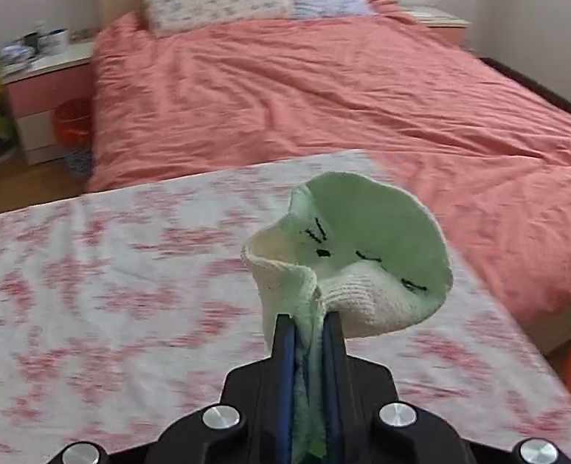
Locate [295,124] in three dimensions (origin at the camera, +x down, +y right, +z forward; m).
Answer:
(-0.280, 0.025, 1.162)

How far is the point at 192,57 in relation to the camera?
155.6 cm

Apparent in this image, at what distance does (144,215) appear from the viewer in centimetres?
43.9

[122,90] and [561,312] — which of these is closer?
[561,312]

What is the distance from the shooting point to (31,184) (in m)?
1.789

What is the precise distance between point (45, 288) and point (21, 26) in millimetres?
2063

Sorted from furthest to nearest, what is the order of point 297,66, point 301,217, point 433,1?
point 433,1 → point 297,66 → point 301,217

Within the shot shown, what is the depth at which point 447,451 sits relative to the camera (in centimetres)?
6.4

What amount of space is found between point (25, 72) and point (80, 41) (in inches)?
14.69

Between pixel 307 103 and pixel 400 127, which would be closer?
pixel 400 127

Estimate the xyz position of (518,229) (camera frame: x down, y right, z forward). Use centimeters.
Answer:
(-0.3, 45.2, 80.6)

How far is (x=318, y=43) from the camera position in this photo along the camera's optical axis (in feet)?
5.585

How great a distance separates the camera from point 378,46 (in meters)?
1.705

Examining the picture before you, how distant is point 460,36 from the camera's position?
7.502ft

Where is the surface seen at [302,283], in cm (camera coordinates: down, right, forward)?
(1.4, 0.4, 12.2)

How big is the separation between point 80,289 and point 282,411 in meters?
0.332

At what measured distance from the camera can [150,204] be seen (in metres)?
0.453

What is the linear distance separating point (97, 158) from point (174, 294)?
0.925 metres

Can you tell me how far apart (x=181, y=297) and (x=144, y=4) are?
1.854m

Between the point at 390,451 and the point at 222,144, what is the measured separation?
1014 millimetres

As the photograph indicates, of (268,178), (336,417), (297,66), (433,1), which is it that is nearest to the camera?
(336,417)

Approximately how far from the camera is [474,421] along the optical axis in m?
0.272

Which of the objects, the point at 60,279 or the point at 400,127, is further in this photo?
the point at 400,127
